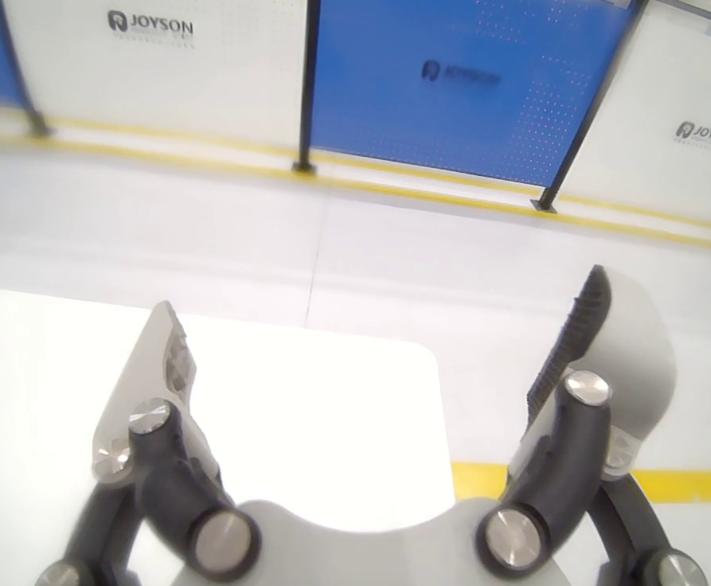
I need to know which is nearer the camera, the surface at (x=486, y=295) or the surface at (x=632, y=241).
surface at (x=486, y=295)
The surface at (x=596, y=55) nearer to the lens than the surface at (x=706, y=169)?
yep
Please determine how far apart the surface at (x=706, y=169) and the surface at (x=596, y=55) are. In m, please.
1.05
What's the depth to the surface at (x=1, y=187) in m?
1.66
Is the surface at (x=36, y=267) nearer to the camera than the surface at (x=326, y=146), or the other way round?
surface at (x=36, y=267)
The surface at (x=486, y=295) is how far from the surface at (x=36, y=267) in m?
1.67
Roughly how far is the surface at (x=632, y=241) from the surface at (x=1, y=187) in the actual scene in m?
3.09
